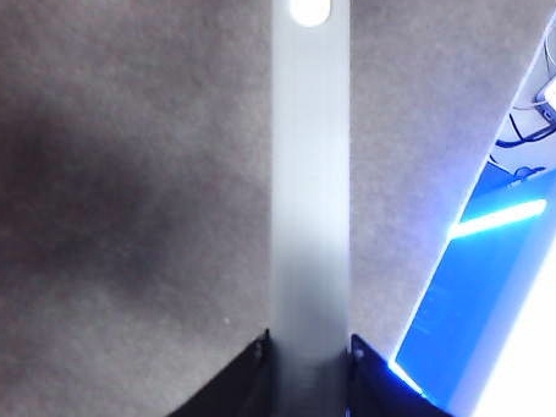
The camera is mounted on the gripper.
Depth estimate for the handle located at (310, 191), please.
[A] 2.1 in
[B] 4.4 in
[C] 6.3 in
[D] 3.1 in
B
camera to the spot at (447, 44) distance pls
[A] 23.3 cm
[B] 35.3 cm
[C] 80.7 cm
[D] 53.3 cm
A
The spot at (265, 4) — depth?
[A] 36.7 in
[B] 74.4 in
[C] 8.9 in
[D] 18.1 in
C
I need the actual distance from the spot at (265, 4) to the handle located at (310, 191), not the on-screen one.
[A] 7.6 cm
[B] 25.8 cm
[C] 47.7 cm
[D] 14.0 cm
D
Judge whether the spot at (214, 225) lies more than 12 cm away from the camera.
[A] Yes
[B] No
A
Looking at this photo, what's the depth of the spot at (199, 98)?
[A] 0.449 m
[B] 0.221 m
B
